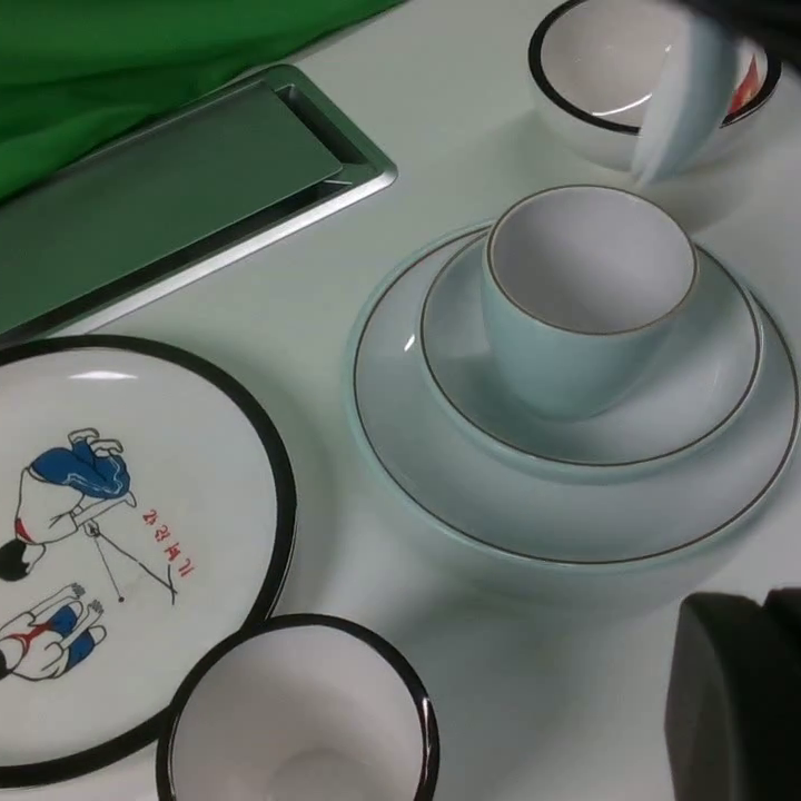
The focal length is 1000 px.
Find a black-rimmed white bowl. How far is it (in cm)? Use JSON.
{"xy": [597, 42], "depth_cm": 49.3}
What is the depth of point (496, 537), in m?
0.371
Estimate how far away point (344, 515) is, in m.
0.398
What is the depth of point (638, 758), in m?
0.337
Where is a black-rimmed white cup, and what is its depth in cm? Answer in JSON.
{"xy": [306, 721], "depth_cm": 32.4}
